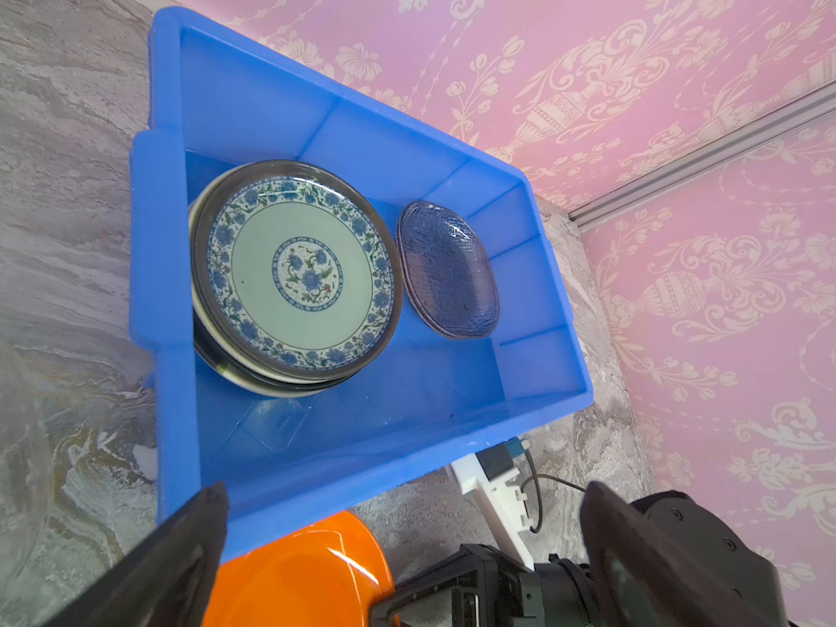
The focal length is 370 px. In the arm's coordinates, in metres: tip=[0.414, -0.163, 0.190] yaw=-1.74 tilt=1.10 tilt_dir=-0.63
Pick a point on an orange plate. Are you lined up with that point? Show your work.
Orange plate: at (314, 577)
Going straight down, the gripper lands at: (271, 500)
Error right in the picture ≈ 0.073 m
Error up in the picture ≈ -0.043 m
Picture right, in the arm's axes = (cos(yaw), sin(yaw)) = (cos(-1.74), sin(-1.74)) = (-0.168, -0.986)
Picture up, in the arm's axes = (-sin(yaw), cos(yaw)) = (0.986, -0.168)
Move = error right * picture right + error up * picture up = 0.073 * (-0.168, -0.986) + (-0.043) * (0.986, -0.168) = (-0.055, -0.065) m
New position = tip + move = (0.414, -0.163) + (-0.055, -0.065) = (0.359, -0.228) m
Length of the move = sqrt((-0.055)^2 + (-0.065)^2) = 0.085 m
Lined up (within 0.02 m)? 0.085 >= 0.02, so no
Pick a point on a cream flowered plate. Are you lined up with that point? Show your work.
Cream flowered plate: at (296, 264)
Going straight down, the gripper lands at: (271, 500)
Error right in the picture ≈ 0.024 m
Error up in the picture ≈ 0.139 m
Picture right, in the arm's axes = (cos(yaw), sin(yaw)) = (cos(-1.74), sin(-1.74)) = (-0.168, -0.986)
Picture up, in the arm's axes = (-sin(yaw), cos(yaw)) = (0.986, -0.168)
Move = error right * picture right + error up * picture up = 0.024 * (-0.168, -0.986) + 0.139 * (0.986, -0.168) = (0.133, -0.047) m
New position = tip + move = (0.414, -0.163) + (0.133, -0.047) = (0.547, -0.210) m
Length of the move = sqrt(0.133^2 + (-0.047)^2) = 0.141 m
Lined up (within 0.02 m)? 0.141 >= 0.02, so no
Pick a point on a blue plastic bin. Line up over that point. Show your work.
Blue plastic bin: at (409, 386)
Going straight down, the gripper lands at: (271, 500)
Error right in the picture ≈ 0.155 m
Error up in the picture ≈ 0.081 m
Picture right, in the arm's axes = (cos(yaw), sin(yaw)) = (cos(-1.74), sin(-1.74)) = (-0.168, -0.986)
Picture up, in the arm's axes = (-sin(yaw), cos(yaw)) = (0.986, -0.168)
Move = error right * picture right + error up * picture up = 0.155 * (-0.168, -0.986) + 0.081 * (0.986, -0.168) = (0.054, -0.166) m
New position = tip + move = (0.414, -0.163) + (0.054, -0.166) = (0.468, -0.329) m
Length of the move = sqrt(0.054^2 + (-0.166)^2) = 0.175 m
Lined up before moving (within 0.02 m)? 0.175 >= 0.02, so no
